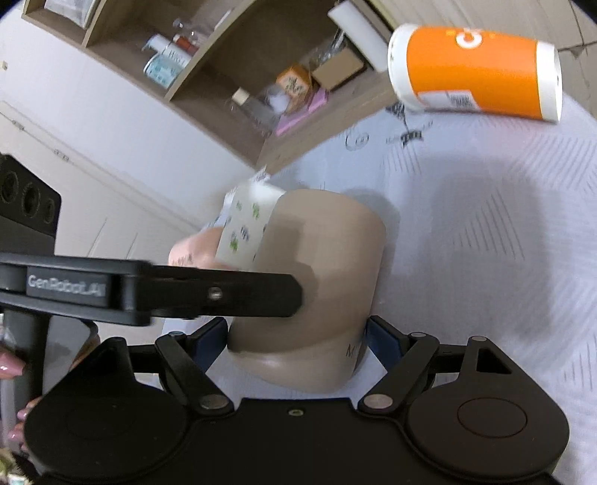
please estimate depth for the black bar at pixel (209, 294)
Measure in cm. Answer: 9.5 cm
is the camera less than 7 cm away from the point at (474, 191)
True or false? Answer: False
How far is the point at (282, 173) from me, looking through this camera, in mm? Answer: 360 mm
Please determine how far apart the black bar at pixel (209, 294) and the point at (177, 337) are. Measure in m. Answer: 0.025 m
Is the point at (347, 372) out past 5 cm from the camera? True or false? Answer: True
